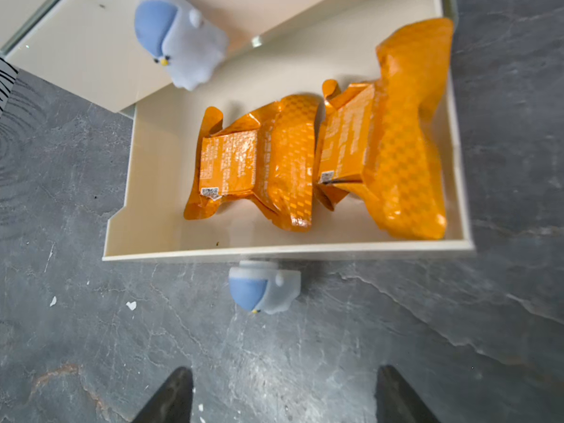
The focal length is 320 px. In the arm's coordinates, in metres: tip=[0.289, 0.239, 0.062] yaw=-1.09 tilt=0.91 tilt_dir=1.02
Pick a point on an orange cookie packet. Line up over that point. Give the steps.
Orange cookie packet: pixel (377, 154)
Spot straight below the gripper: (353, 351)
Error right in the image ≈ 0.029 m
Error up in the image ≈ 0.064 m
Image right, in the arm's axes = (cos(yaw), sin(yaw)) = (cos(-1.09), sin(-1.09)) = (0.462, -0.887)
Image up, in the arm's axes = (-sin(yaw), cos(yaw)) = (0.887, 0.462)
Move = error right · image right + error up · image up = 0.029 · (0.462, -0.887) + 0.064 · (0.887, 0.462) = (0.070, 0.004) m
New position = tip + move = (0.289, 0.239) + (0.070, 0.004) = (0.359, 0.243) m
Distance to move = √(0.070² + 0.004²) = 0.070 m
Already lined up (within 0.02 m)? 0.070 ≥ 0.02, so no
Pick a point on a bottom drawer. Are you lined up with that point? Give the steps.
Bottom drawer: pixel (330, 49)
Spot straight below the gripper: (353, 351)
Error right in the image ≈ -0.004 m
Error up in the image ≈ 0.143 m
Image right, in the arm's axes = (cos(yaw), sin(yaw)) = (cos(-1.09), sin(-1.09)) = (0.462, -0.887)
Image up, in the arm's axes = (-sin(yaw), cos(yaw)) = (0.887, 0.462)
Move = error right · image right + error up · image up = -0.004 · (0.462, -0.887) + 0.143 · (0.887, 0.462) = (0.125, 0.070) m
New position = tip + move = (0.289, 0.239) + (0.125, 0.070) = (0.414, 0.309) m
Distance to move = √(0.125² + 0.070²) = 0.143 m
Lined up (within 0.02 m)? 0.143 ≥ 0.02, so no
